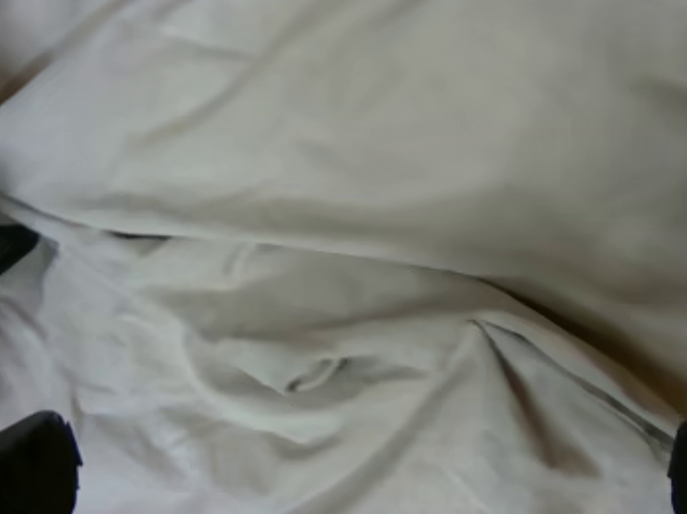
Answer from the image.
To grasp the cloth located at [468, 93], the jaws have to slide right.
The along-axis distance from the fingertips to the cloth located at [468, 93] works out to 18 cm.
